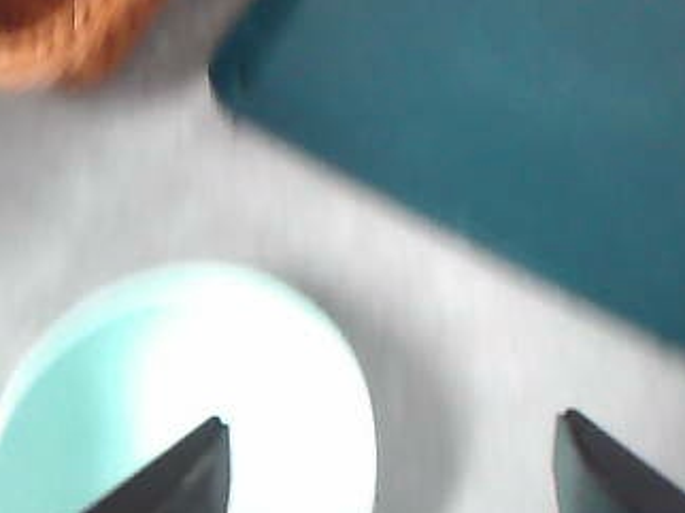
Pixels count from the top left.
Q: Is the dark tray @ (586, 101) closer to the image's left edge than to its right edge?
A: no
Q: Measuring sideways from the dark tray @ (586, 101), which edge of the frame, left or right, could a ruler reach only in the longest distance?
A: left
